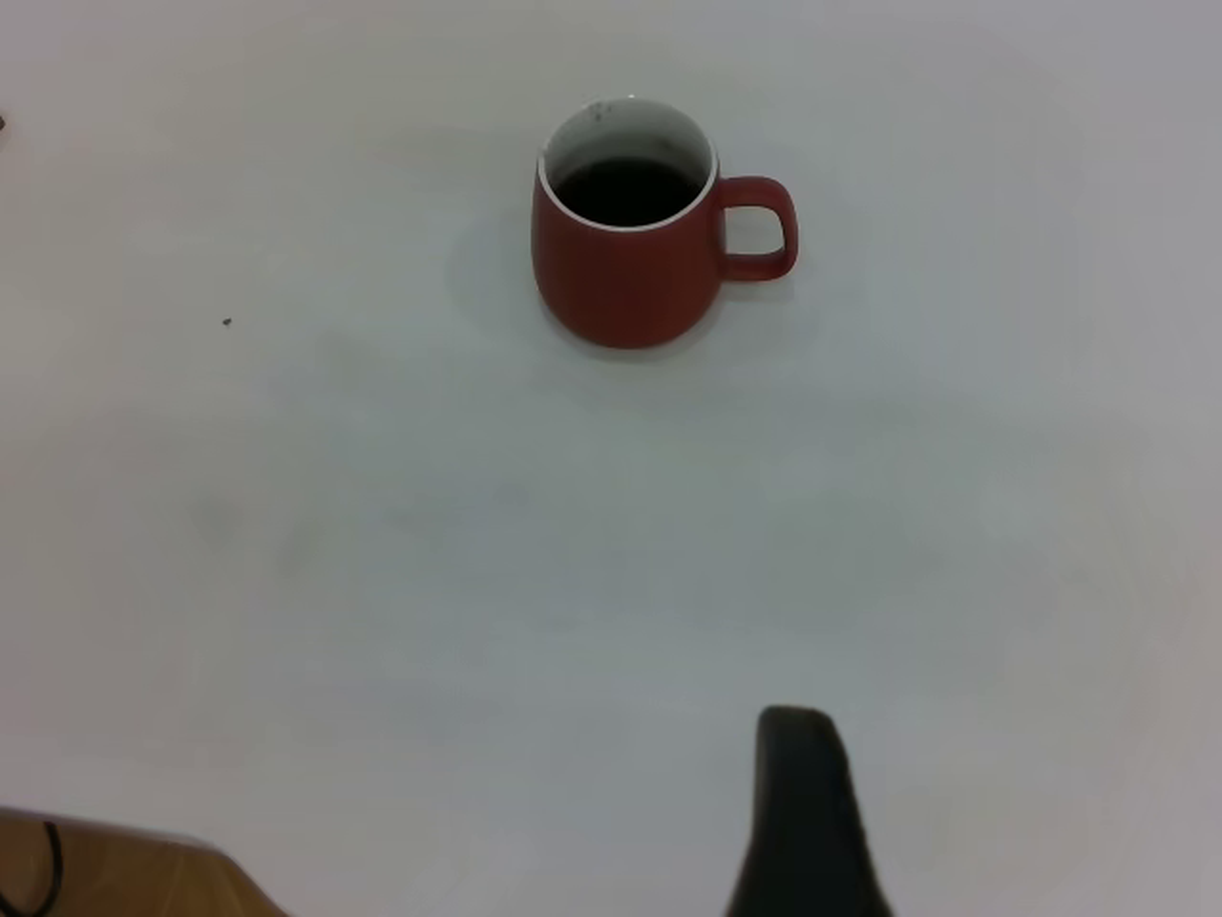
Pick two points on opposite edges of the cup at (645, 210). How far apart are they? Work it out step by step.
Physical size ≈ 11.1 cm
Opposite edges: (586, 107), (704, 312)
Size in pixels = √((704 − 586)² + (312 − 107)²) = 237 px
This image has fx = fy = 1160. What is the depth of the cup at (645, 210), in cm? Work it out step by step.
Distance = focal length × physical size / size in pixels = 1160 × 11.1 / 237 = 54.3 cm
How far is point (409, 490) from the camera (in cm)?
53.7
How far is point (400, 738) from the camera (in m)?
0.479
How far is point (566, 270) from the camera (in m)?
0.531
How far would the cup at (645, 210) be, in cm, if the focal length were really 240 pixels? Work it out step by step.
Distance = focal length × physical size / size in pixels = 240 × 11.1 / 237 = 11.2 cm
